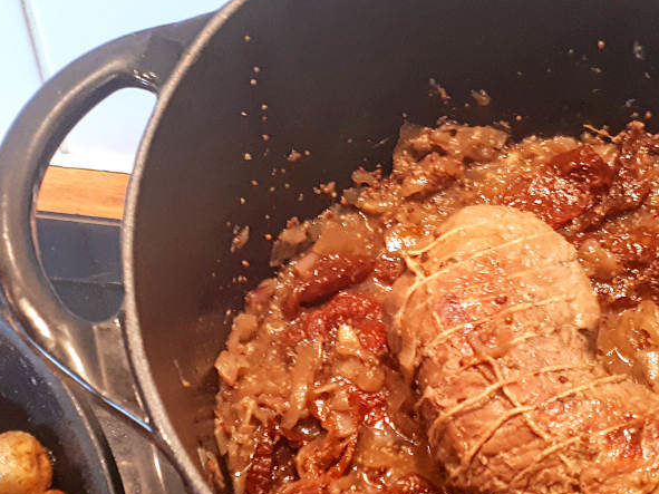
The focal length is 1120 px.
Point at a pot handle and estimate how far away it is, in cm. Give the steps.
Position in the image: (18, 209)
Edge pixels: (57, 367), (99, 46)
Size in the image = sqrt((99 - 57)^2 + (367 - 46)^2) = 324 px
Real size: about 8.9 cm
Depth = focal length * real size / size in the image = 1120 * 8.9 / 324 = 30.8 cm
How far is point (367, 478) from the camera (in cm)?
39.6
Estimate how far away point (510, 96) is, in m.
0.452
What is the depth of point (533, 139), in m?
0.465
